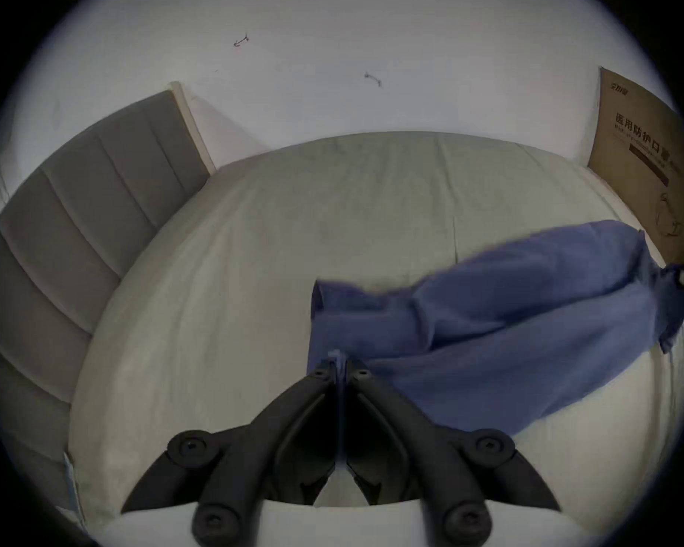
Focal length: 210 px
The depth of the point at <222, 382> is fourteen centimetres.
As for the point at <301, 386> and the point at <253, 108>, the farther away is the point at <253, 108>.
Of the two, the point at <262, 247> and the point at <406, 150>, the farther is the point at <406, 150>.
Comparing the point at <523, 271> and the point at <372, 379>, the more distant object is the point at <523, 271>.
